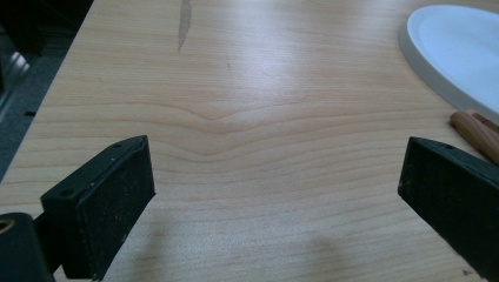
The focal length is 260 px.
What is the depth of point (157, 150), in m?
0.129
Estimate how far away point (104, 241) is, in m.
0.063
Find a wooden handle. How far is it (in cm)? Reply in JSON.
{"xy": [478, 129], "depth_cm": 15.8}
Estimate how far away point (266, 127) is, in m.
0.149
